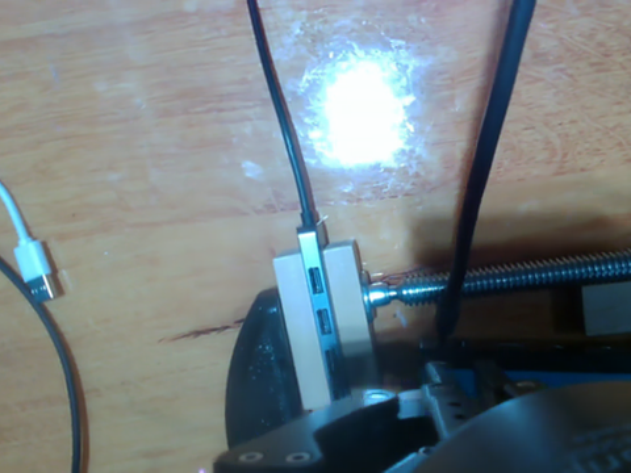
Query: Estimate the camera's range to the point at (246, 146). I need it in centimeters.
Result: roughly 30.1 cm
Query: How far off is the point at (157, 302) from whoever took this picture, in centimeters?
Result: roughly 31.5 cm
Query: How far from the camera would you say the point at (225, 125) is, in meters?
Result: roughly 0.300 m
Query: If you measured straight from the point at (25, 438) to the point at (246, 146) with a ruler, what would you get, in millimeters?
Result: roughly 197 mm
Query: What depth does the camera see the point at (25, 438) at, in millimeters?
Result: roughly 332 mm
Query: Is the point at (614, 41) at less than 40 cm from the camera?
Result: yes
